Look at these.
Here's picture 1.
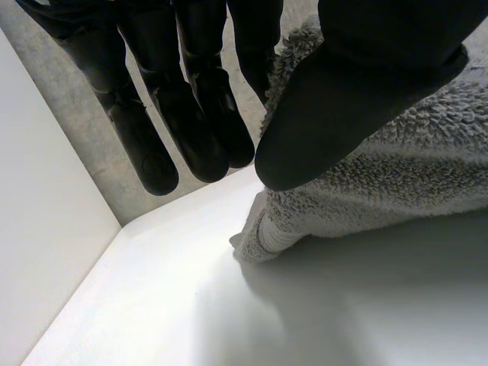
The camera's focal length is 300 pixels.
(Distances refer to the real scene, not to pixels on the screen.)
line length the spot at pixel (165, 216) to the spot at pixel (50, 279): 243 millimetres
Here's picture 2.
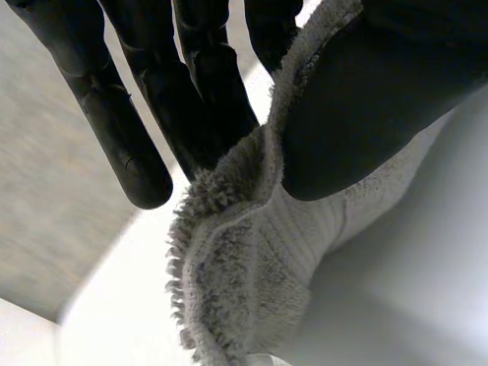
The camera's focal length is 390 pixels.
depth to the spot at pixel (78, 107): 691 millimetres
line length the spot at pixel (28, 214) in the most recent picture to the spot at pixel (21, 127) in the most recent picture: 151 millimetres
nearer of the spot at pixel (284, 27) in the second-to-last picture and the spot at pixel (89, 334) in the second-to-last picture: the spot at pixel (89, 334) in the second-to-last picture
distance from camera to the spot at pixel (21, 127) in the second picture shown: 658 millimetres
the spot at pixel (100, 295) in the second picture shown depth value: 643 millimetres
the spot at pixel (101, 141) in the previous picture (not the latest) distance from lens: 682 millimetres
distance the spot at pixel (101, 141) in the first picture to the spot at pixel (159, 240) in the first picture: 317 millimetres
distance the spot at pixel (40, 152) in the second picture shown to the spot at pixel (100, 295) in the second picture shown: 267 millimetres
